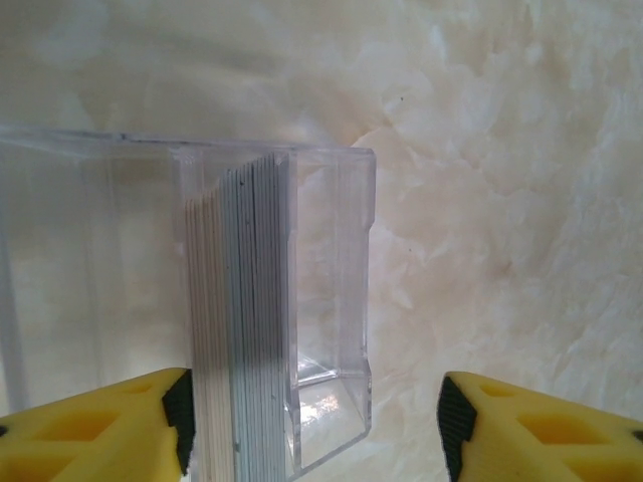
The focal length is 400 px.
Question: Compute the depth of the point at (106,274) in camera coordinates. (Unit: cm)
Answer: Roughly 13.6 cm.

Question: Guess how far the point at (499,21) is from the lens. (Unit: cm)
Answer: Depth: 21.5 cm.

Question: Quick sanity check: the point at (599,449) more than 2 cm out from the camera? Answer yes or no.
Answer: Yes

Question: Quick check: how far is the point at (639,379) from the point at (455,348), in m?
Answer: Roughly 0.279 m.

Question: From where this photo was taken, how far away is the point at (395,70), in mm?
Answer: It's about 185 mm away.

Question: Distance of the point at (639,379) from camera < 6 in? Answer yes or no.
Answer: No

